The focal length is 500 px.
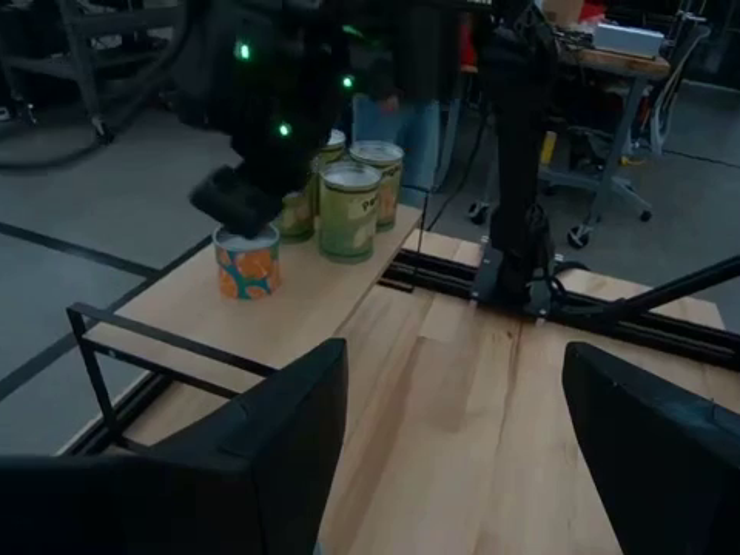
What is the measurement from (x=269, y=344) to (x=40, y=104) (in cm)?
403.5

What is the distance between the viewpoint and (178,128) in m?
3.740

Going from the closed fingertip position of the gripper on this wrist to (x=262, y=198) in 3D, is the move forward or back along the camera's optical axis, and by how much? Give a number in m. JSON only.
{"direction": "forward", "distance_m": 0.272}

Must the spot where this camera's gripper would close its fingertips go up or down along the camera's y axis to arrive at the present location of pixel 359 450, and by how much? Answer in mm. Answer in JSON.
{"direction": "down", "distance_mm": 171}

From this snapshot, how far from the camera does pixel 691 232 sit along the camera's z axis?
116.04 inches

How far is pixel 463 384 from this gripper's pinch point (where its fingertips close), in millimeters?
557

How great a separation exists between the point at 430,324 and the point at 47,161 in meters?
3.216

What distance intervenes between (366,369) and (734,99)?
21.988ft

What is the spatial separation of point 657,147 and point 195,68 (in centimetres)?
346.1

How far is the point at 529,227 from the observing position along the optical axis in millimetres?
688

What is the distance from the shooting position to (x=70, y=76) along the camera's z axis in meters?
3.373

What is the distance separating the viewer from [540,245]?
0.723 m

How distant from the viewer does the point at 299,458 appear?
0.076m

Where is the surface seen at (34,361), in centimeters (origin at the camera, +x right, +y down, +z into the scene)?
(-114.0, 28.8, 181.7)

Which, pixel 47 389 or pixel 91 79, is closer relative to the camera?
pixel 47 389

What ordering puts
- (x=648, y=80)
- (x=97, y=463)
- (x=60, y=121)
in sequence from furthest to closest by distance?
1. (x=60, y=121)
2. (x=648, y=80)
3. (x=97, y=463)

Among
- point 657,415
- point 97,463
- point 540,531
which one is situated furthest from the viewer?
point 540,531

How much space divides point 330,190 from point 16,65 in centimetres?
384.6

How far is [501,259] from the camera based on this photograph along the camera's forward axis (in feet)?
2.501

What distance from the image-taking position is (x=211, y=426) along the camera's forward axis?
0.069m

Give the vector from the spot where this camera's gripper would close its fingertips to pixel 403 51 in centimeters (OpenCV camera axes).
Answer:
(0.2, -17.8, 24.1)

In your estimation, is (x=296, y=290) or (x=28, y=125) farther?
(x=28, y=125)

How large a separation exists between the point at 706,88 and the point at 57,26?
242.97 inches

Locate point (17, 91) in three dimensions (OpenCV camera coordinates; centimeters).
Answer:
(-228.2, -121.1, 348.9)

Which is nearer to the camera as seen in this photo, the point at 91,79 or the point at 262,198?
the point at 262,198

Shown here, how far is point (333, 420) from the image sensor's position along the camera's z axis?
0.094m

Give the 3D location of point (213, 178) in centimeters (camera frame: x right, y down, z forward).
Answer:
(-11.1, -7.1, 37.2)
